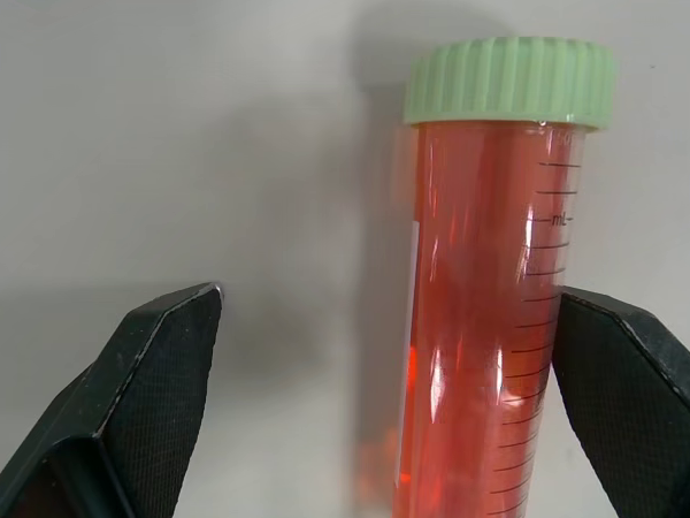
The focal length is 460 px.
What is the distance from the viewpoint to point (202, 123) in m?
0.096

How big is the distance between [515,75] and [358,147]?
1.41 inches

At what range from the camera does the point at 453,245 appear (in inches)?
3.19

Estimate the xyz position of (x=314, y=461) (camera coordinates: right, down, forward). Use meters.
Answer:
(-0.008, 0.052, 0.115)

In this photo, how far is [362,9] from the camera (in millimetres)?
93

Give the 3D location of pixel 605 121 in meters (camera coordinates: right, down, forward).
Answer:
(0.045, -0.024, 0.078)

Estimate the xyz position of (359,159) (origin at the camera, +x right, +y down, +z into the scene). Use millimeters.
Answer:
(3, -22, 98)

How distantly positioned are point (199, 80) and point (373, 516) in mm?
116

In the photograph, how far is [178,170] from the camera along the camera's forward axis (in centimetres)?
9.8

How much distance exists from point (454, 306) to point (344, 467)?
0.195 feet

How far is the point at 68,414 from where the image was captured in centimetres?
5.7

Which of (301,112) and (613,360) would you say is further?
(301,112)

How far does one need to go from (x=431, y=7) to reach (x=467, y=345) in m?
0.069

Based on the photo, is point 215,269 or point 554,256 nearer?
point 554,256

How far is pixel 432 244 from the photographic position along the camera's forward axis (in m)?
0.084

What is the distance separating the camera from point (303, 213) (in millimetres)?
101

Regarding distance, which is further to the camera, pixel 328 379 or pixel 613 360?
pixel 328 379

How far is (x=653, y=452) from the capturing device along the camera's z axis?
0.065 m

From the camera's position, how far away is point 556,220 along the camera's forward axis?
78 mm

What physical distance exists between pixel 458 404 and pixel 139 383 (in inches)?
2.24

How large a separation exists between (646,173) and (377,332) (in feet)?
0.225
